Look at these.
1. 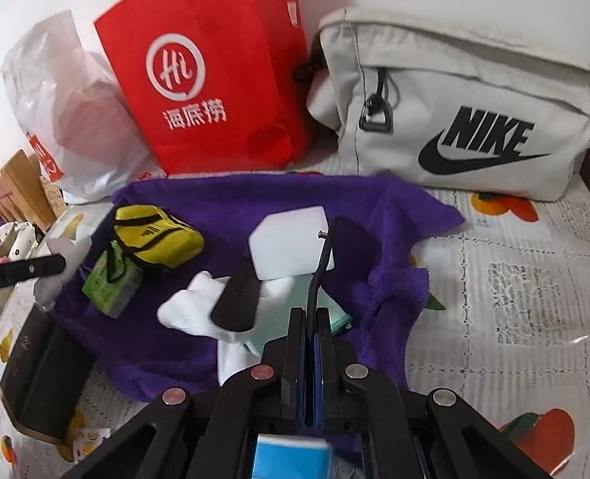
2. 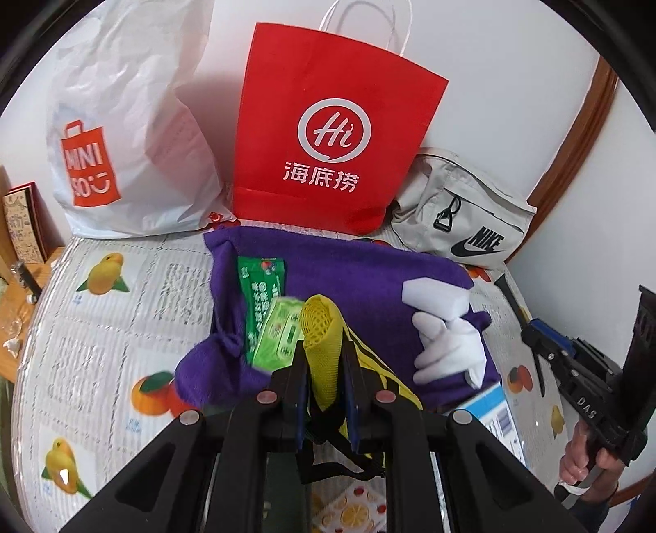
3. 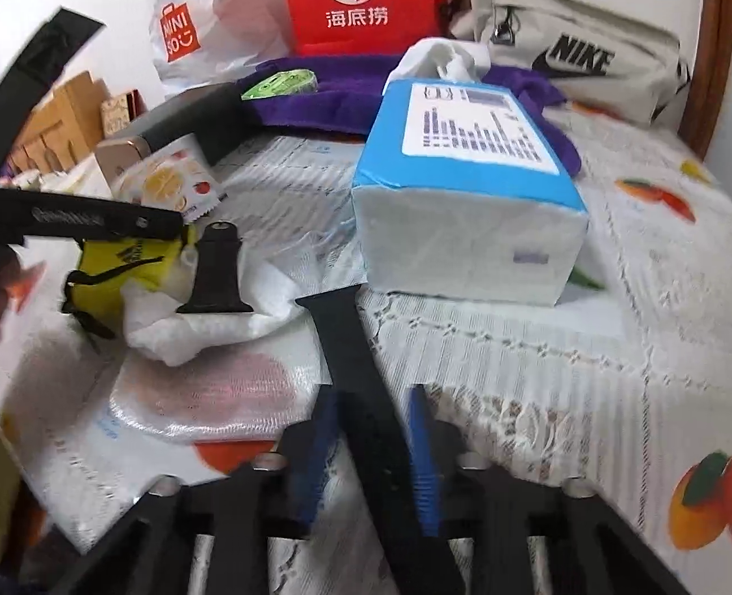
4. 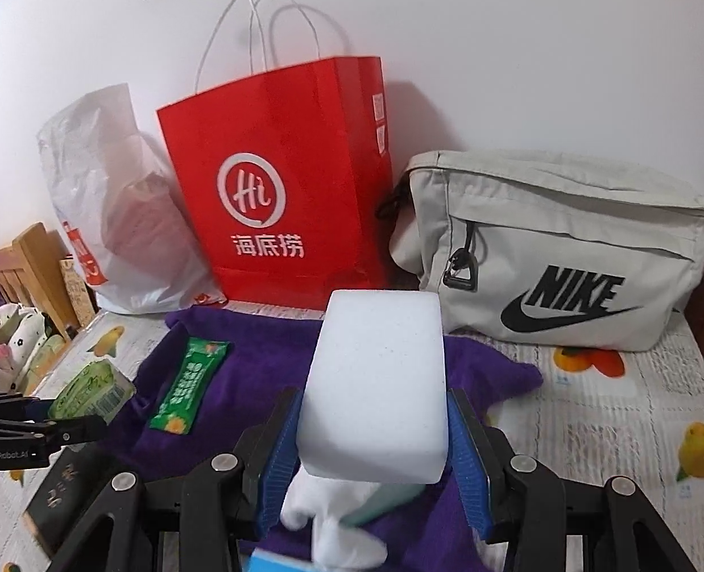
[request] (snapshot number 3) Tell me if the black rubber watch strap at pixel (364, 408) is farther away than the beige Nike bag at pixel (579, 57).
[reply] No.
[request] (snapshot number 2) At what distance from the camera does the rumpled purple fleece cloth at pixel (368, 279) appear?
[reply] It's 33.7 centimeters away.
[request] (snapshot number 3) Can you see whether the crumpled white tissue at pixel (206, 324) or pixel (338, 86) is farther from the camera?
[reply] Pixel (338, 86) is more distant.
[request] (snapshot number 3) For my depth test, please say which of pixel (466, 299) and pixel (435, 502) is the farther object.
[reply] Pixel (466, 299) lies farther out.
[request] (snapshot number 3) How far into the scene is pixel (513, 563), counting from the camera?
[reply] That's 4.2 centimeters.
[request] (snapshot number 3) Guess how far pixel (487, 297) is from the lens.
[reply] Looks like 14.7 centimeters.
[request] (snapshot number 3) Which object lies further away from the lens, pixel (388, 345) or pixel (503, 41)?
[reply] Pixel (503, 41) is more distant.
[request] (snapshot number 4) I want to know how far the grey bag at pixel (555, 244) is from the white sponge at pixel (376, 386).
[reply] Straight line: 23.6 centimeters.
